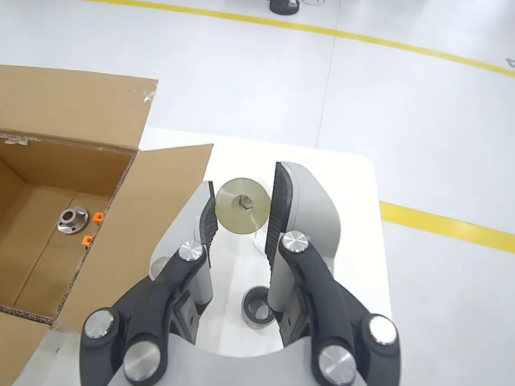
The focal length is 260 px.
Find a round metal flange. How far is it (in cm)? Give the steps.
Position in the image: (72, 220)
Edges: (72, 207), (72, 234)
Size in pixels = 234 − 207 = 27 px
True size ≈ 4.8 cm
Distance = focal length × true size / size in pixels = 260 × 4.8 / 27 = 46.2 cm
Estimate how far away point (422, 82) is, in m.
1.698
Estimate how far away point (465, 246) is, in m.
1.084
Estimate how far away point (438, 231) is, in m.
1.121
